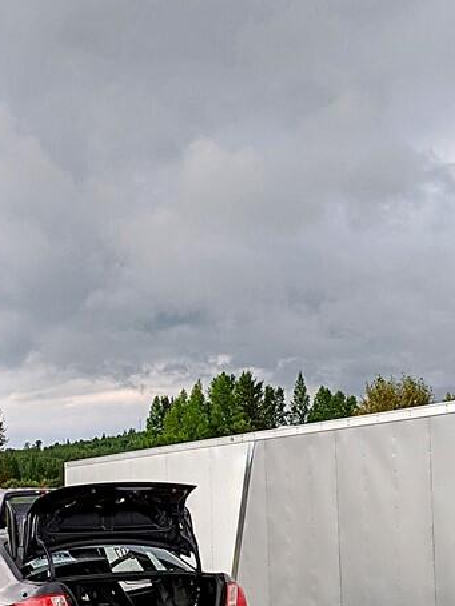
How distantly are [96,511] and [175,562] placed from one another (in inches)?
24.8

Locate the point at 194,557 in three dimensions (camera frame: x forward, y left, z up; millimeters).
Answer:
(7259, 225, -1730)

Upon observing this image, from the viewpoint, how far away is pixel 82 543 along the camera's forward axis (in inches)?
264

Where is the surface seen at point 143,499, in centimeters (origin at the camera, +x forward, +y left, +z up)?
(710, 56, -131)

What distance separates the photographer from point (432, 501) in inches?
281

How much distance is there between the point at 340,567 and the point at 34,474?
53461mm

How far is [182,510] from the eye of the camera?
733cm

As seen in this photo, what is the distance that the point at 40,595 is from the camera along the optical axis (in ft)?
20.1

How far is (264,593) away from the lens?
928cm

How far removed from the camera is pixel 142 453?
11911 millimetres

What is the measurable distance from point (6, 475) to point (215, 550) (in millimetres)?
34435

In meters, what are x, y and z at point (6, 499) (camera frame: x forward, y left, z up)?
(14.14, 2.94, -2.61)

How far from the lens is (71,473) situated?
13.9m

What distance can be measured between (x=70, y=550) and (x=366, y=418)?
246 centimetres

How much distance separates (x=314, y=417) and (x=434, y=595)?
237ft

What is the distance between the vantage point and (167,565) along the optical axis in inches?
272

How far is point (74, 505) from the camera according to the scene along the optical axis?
6.73 m
